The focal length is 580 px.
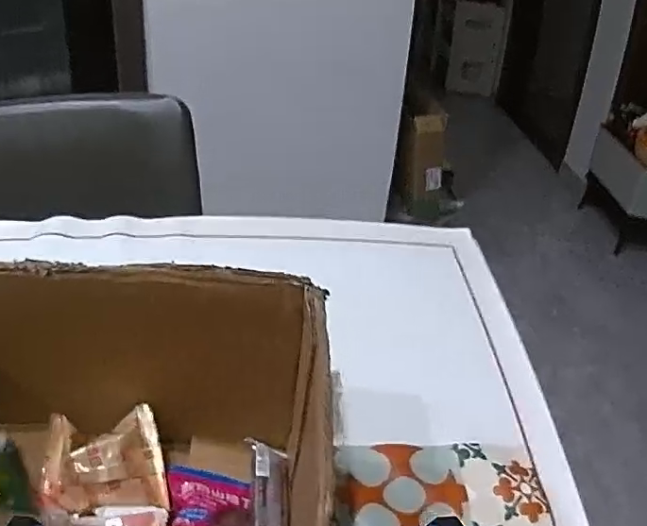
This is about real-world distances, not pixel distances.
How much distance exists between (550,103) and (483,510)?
9.352ft

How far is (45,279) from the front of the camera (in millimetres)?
282

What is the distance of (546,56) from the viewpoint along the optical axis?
9.236 ft

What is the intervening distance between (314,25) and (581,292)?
1261mm

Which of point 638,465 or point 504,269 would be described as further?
point 504,269

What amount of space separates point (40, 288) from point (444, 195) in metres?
1.488

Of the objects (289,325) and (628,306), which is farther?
(628,306)

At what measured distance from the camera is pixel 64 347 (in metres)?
0.312

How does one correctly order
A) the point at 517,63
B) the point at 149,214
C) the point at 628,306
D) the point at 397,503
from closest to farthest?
the point at 397,503 < the point at 149,214 < the point at 628,306 < the point at 517,63

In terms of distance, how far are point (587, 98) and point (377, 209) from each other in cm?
150.2

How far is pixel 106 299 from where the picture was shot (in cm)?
29.1

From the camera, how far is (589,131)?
2.373m

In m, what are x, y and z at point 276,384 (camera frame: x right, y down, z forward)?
(-0.027, 0.071, 0.332)

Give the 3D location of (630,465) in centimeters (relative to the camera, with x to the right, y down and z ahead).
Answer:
(81.4, 47.5, 129.4)

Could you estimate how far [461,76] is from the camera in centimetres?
336.5

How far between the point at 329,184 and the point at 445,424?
1.105m

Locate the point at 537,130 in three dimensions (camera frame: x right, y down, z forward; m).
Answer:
(1.156, -0.734, 2.939)

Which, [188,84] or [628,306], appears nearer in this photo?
[188,84]

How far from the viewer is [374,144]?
142.3cm

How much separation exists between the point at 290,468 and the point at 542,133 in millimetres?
2913

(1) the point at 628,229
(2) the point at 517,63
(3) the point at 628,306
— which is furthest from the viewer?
(2) the point at 517,63

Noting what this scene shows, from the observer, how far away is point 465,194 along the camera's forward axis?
2.335 meters

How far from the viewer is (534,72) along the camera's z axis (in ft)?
9.735
